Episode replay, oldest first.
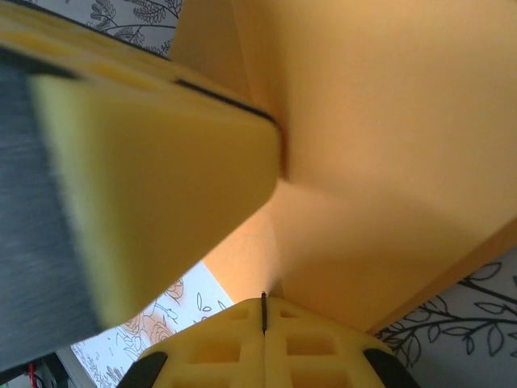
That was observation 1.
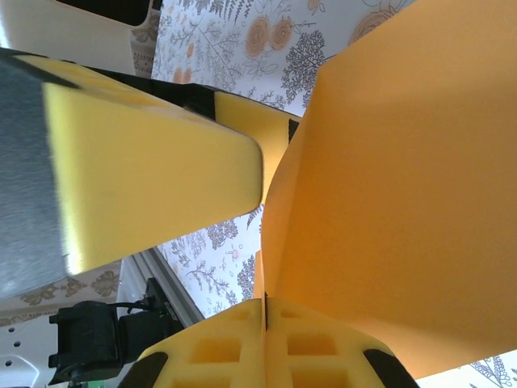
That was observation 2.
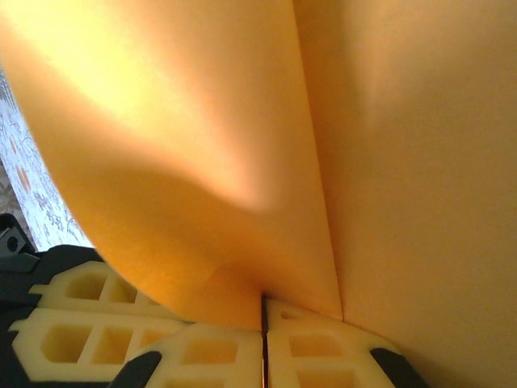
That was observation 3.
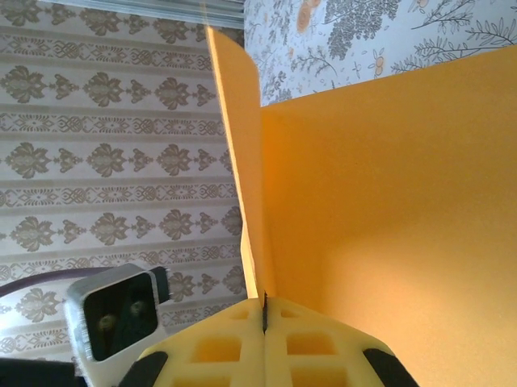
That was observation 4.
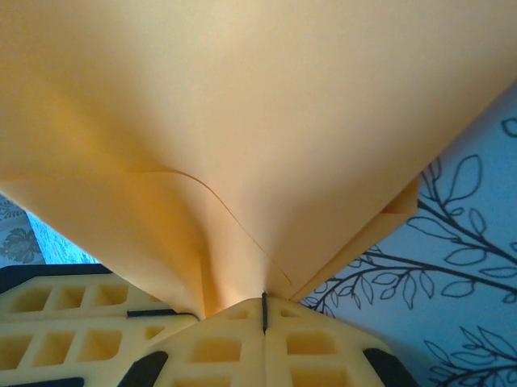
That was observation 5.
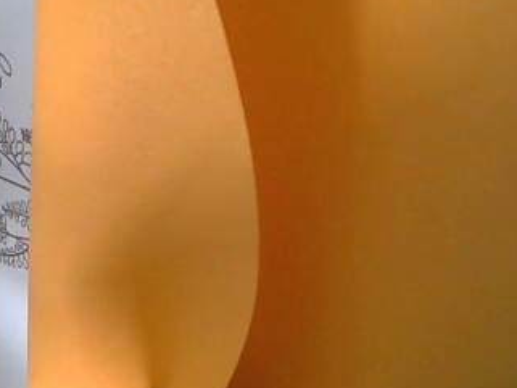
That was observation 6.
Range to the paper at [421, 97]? 0.056 metres
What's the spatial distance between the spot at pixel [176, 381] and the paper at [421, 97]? 0.048 metres
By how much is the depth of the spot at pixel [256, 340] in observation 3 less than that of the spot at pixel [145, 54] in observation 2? 0.550 metres
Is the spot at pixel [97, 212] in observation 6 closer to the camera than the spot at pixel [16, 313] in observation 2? Yep
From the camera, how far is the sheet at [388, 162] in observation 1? 0.062 metres
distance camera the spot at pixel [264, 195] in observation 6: 0.068 metres
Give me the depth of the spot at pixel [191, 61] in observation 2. 0.451 metres
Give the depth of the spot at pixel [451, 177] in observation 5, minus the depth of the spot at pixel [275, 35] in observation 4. -0.475 metres
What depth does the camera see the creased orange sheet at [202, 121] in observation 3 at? 0.057 metres
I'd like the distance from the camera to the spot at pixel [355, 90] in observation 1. 0.063 metres
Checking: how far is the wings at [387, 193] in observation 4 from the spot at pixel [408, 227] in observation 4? 0.018 metres
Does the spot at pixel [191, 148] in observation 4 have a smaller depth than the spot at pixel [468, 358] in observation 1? Nope
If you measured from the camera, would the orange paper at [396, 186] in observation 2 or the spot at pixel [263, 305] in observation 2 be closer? The spot at pixel [263, 305] in observation 2
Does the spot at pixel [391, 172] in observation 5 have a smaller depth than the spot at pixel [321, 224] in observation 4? Yep
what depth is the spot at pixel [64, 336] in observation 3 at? 0.084 metres
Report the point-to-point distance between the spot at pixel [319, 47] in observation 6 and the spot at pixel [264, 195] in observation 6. 0.017 metres
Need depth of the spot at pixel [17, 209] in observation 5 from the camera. 0.567 metres
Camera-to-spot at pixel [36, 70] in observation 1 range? 0.032 metres
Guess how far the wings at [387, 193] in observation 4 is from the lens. 0.146 metres
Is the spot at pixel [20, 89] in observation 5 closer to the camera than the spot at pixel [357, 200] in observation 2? Yep
